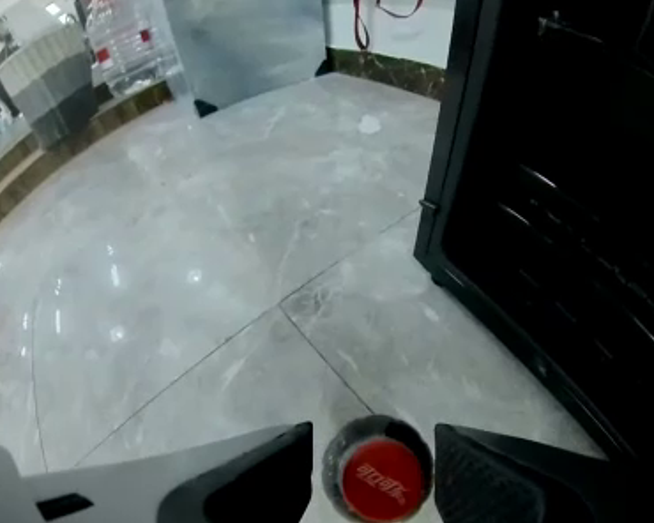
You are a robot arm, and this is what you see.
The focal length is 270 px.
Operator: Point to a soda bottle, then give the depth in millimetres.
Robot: [384, 479], 83 millimetres
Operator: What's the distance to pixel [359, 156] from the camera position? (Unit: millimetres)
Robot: 510
